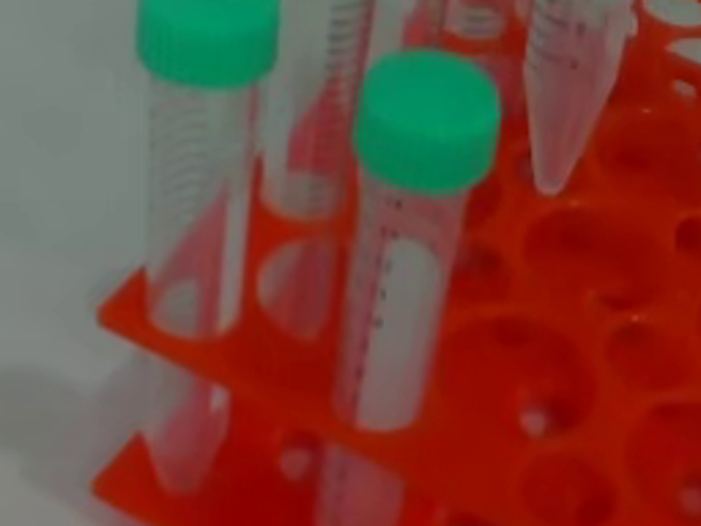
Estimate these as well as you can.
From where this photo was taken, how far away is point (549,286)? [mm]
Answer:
306 mm or so.
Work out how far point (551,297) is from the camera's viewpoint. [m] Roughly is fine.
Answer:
That's 0.30 m.
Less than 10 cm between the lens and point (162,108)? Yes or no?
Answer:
No.
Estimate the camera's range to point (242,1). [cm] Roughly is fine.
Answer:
It's 24 cm away.
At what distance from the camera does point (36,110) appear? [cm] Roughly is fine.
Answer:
Looks like 40 cm.
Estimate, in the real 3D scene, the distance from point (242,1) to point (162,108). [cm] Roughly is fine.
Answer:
It comes to 2 cm.
